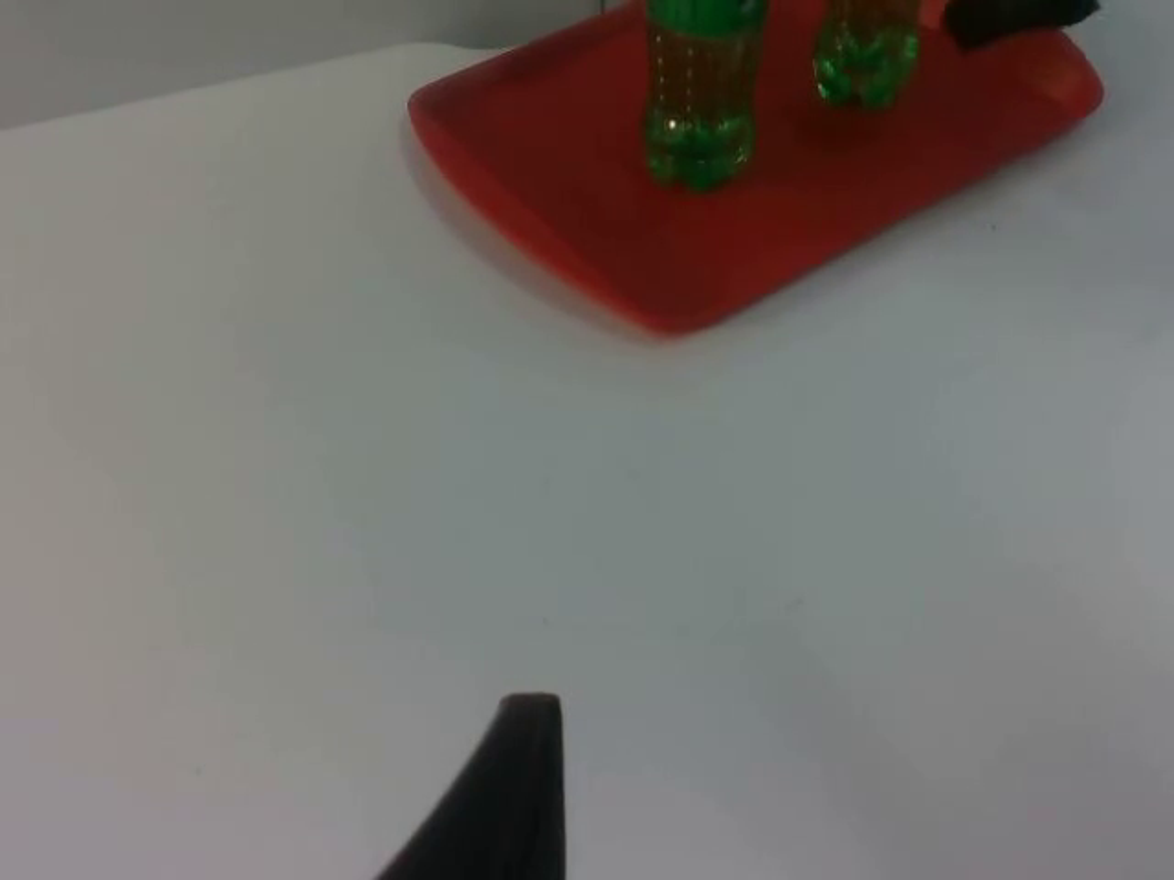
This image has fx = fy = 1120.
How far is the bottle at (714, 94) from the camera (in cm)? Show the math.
Real size ≈ 5.5 cm
Edge pixels: (650, 94), (753, 95)
Apparent size = √((753 - 650)² + (95 - 94)²) = 103 px
Depth = focal length × real size / apparent size = 1120 × 5.5 / 103 = 59.8 cm
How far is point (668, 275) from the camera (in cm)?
58.5
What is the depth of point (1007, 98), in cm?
69.1
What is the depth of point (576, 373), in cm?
54.9
